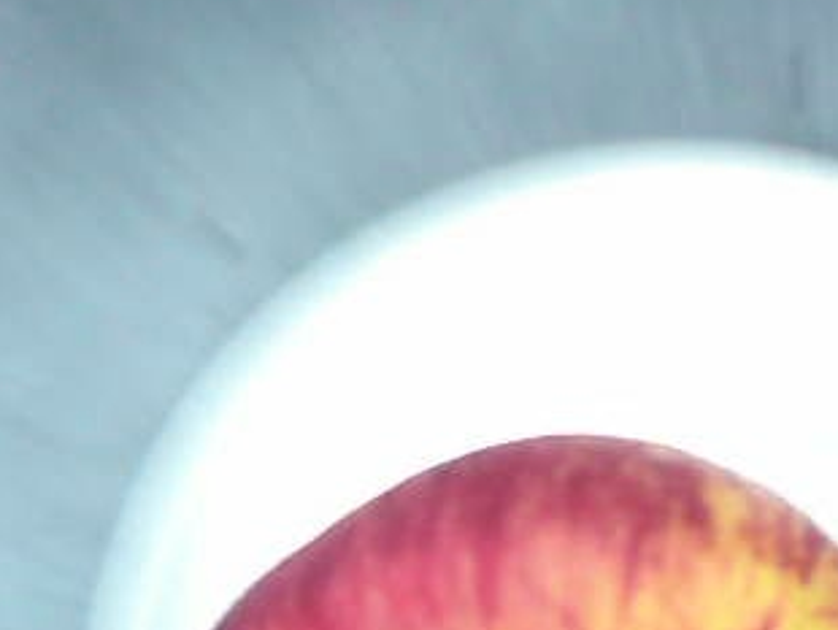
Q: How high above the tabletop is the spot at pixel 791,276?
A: 0.018 m
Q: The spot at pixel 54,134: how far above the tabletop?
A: 0.000 m
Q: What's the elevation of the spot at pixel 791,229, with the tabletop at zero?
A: 0.023 m
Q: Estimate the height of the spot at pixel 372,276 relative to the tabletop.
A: 0.026 m
